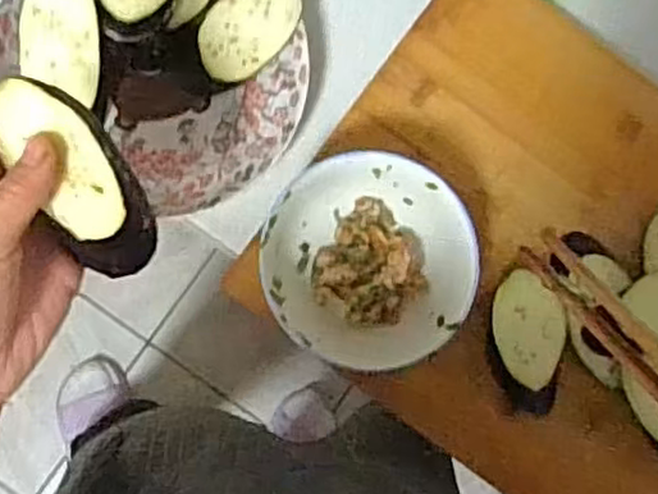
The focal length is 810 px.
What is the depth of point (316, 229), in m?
0.466
